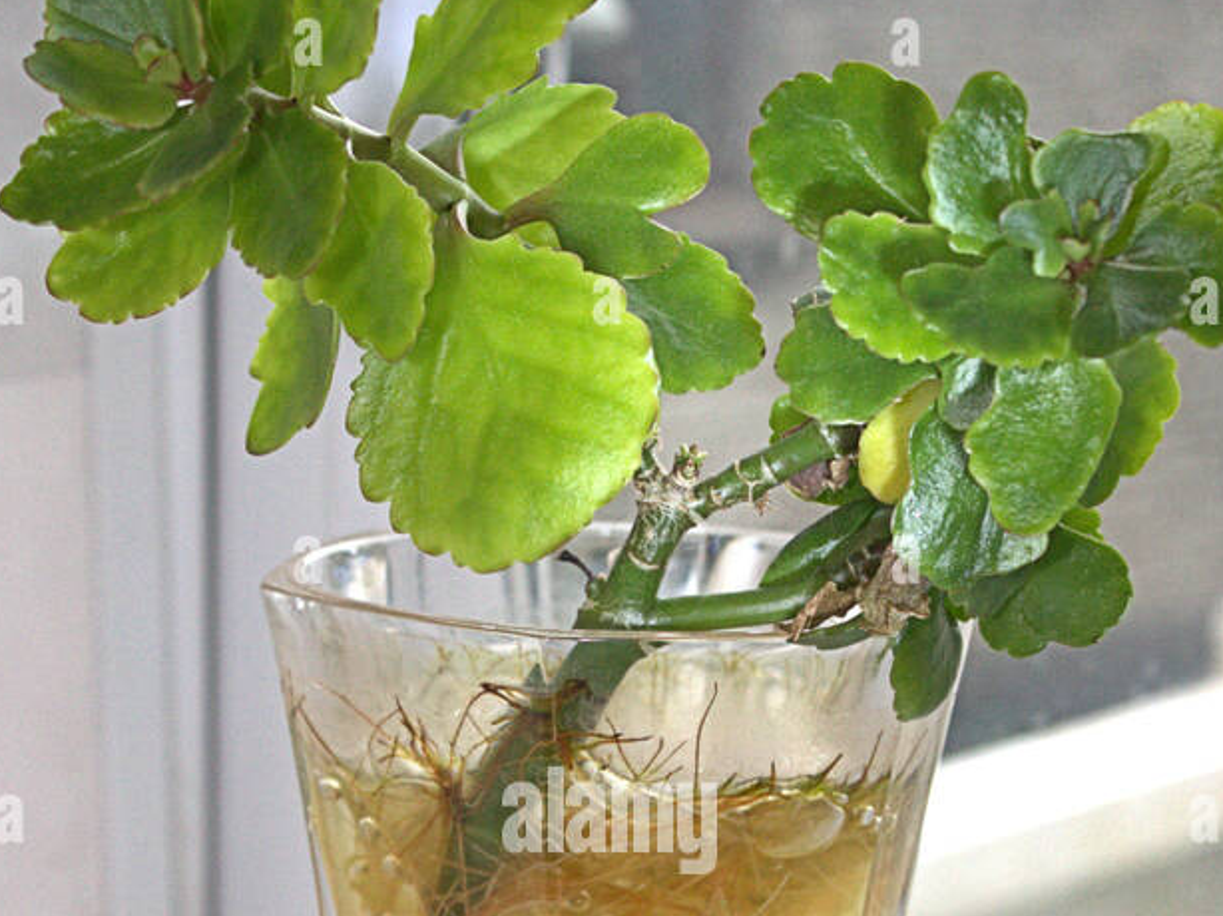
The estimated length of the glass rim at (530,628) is 7.6cm.
